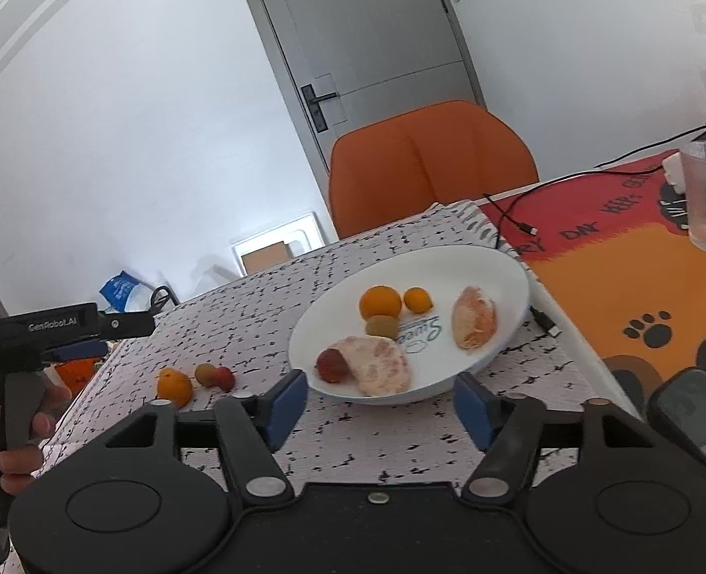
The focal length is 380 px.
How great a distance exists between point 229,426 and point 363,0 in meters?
1.894

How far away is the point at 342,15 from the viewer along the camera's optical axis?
1.428m

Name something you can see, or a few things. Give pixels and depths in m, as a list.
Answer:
- white plate (479,267): 0.336 m
- dark red fruit (331,364): 0.287 m
- orange chair (430,165): 0.848 m
- green-brown fruit (381,327): 0.318 m
- small orange (417,300): 0.343 m
- orange mat (621,277): 0.288 m

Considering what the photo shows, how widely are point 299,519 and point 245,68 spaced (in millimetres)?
1898

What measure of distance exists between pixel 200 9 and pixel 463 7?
1.245 m

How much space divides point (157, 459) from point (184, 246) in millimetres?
2067

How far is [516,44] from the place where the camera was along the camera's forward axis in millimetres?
1036

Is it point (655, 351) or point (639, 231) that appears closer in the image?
point (655, 351)

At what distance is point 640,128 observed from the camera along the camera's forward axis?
634 mm

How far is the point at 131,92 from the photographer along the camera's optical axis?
5.037 feet

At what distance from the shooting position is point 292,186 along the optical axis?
1795 millimetres

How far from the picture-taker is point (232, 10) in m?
1.394

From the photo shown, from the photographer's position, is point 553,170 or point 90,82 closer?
point 553,170

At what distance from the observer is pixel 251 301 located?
0.540 metres

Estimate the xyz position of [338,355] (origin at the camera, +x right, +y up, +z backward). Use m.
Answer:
(-0.012, -0.053, -0.292)

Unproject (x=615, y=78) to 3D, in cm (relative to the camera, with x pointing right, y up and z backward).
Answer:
(61.6, 50.3, -63.8)

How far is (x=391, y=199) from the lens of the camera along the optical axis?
0.826 metres

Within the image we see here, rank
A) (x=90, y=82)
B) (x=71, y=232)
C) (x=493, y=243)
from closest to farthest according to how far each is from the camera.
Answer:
1. (x=493, y=243)
2. (x=90, y=82)
3. (x=71, y=232)
